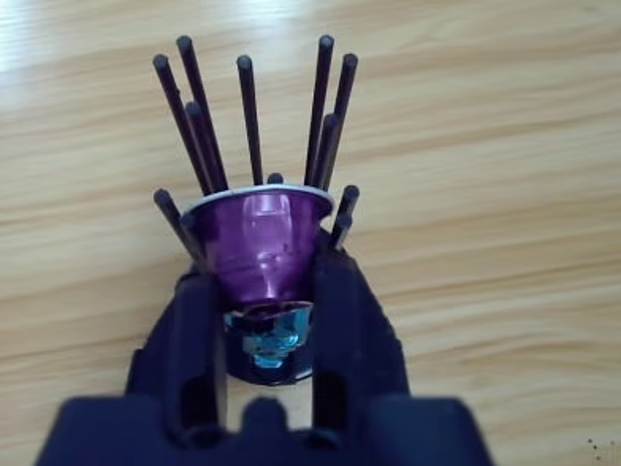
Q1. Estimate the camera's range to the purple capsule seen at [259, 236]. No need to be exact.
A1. 5 in

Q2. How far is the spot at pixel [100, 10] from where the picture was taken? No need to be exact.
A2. 14 in

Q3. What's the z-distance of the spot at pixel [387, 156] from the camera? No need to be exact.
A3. 13 in

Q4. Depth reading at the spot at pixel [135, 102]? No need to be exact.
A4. 13 in

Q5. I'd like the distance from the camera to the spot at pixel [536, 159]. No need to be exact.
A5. 14 in

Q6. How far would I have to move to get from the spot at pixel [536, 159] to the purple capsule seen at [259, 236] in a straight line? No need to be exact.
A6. 11 in

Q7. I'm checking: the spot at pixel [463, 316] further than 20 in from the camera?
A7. no

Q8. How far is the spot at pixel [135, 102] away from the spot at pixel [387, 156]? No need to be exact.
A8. 7 in

